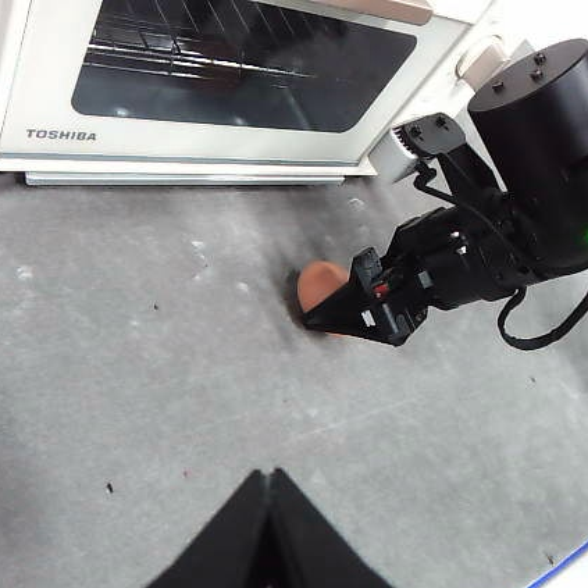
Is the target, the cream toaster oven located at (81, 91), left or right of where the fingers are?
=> left
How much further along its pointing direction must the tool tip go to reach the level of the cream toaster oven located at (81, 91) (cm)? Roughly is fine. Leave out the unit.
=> 26
